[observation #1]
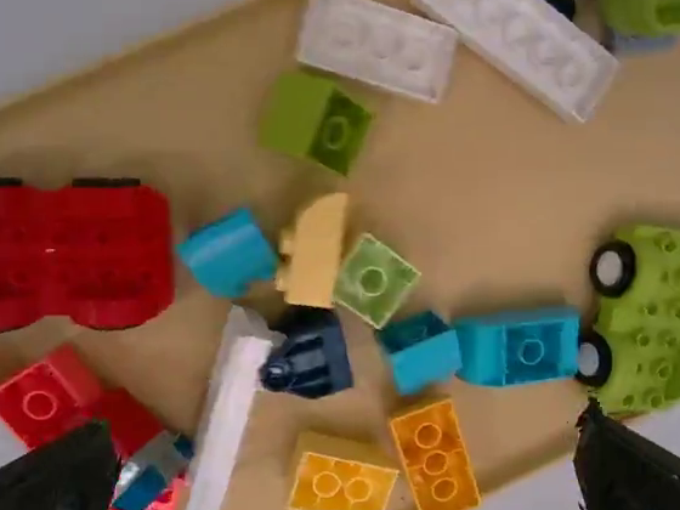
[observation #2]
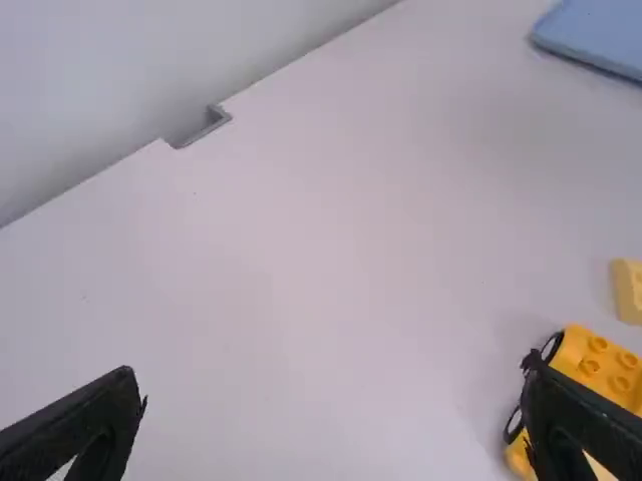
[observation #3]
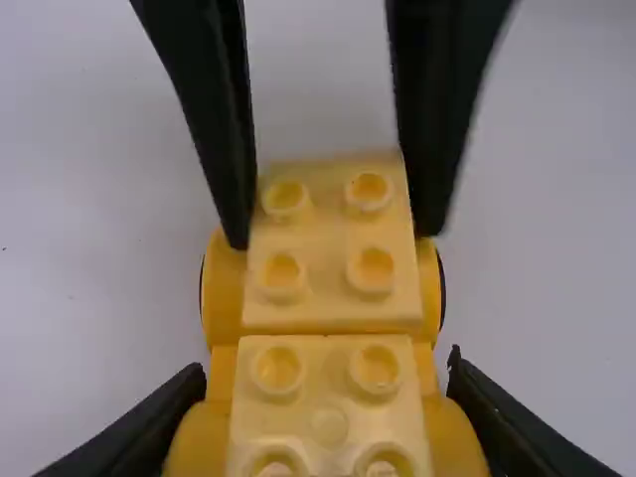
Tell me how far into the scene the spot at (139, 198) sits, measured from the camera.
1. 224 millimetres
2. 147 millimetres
2
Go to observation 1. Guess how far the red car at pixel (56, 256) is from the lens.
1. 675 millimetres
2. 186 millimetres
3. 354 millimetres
2
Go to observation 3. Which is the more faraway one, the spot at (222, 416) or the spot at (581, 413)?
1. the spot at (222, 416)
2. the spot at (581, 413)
2
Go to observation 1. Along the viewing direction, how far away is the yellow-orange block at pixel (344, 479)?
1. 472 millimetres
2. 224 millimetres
2
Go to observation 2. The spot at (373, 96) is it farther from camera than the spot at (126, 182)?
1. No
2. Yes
2
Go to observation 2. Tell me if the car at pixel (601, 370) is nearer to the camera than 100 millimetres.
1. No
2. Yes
1
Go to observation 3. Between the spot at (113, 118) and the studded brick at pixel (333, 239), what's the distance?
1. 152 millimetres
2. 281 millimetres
1
